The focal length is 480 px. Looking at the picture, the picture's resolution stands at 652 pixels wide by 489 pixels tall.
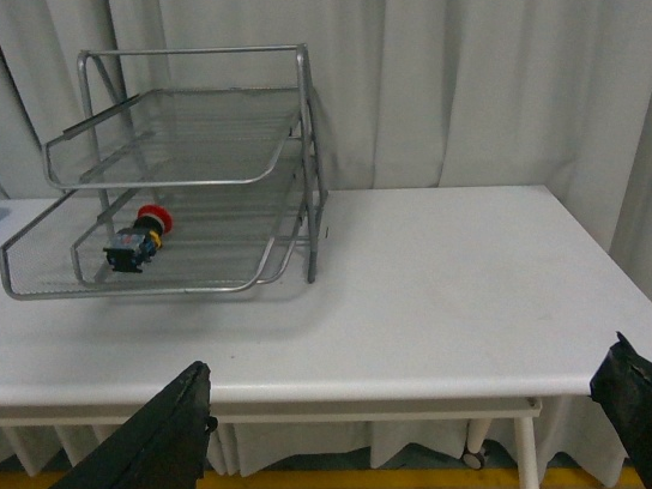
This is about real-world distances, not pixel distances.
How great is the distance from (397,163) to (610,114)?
31.3 cm

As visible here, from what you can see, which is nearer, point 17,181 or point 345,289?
point 345,289

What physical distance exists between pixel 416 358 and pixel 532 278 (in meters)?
0.21

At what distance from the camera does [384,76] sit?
2.278 ft

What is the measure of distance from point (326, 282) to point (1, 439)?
3.350 feet

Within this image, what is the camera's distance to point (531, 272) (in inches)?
22.89

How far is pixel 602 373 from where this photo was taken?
97mm

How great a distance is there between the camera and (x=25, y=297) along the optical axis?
0.46 meters

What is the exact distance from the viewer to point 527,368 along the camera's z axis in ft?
1.46

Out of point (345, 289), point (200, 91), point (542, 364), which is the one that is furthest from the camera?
point (200, 91)

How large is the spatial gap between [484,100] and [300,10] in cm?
29.6

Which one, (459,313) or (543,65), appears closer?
(459,313)

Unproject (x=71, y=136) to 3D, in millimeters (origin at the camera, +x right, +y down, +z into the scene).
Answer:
(-297, -127, 570)

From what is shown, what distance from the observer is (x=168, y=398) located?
0.282 feet

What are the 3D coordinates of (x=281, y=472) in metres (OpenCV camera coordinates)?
(-0.104, 0.531, 1.097)

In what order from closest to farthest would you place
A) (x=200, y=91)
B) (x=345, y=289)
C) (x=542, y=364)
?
(x=542, y=364), (x=345, y=289), (x=200, y=91)

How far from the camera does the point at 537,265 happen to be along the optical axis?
59.5 cm

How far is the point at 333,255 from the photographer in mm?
631

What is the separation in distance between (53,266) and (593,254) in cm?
64.8

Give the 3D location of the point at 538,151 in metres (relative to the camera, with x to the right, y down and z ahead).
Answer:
(0.341, -0.149, 0.751)

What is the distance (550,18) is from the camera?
0.65 m

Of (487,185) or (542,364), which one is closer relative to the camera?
(542,364)

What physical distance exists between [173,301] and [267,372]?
17.0 cm
